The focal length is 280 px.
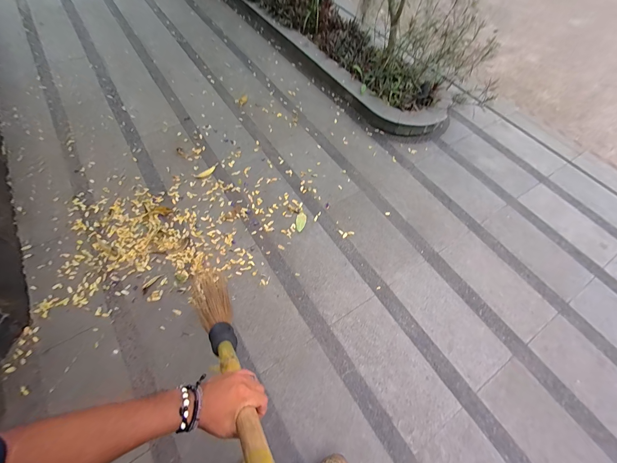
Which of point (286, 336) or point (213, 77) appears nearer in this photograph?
point (286, 336)

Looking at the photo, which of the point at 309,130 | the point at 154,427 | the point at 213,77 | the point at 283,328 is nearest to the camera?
the point at 154,427

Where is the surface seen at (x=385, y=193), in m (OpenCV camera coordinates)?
(0.503, -0.249, 1.807)

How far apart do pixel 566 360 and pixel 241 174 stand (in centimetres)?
204.4

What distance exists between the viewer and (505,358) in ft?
4.384

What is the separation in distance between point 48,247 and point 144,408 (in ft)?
4.899

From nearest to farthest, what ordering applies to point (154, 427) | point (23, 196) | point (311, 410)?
point (154, 427), point (311, 410), point (23, 196)

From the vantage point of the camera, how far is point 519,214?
1.787 m

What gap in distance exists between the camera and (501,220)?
176.2 centimetres

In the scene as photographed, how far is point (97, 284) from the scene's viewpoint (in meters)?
1.344

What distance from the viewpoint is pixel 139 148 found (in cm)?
184.3

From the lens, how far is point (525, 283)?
1556 millimetres

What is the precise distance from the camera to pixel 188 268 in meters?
1.431

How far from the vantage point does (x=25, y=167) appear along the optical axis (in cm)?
164.6

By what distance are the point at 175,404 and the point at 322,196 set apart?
1469 millimetres

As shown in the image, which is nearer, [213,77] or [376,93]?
[376,93]

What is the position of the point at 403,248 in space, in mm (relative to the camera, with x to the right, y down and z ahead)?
(557, 101, 1612)

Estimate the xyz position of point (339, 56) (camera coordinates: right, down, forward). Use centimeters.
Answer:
(27.0, -152.8, 241.6)

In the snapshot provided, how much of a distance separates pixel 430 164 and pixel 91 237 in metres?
2.165

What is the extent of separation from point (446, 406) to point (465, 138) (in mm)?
1898

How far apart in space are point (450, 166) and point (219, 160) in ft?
5.410

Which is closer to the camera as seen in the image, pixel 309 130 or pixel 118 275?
pixel 118 275

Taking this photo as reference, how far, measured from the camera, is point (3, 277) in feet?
3.893
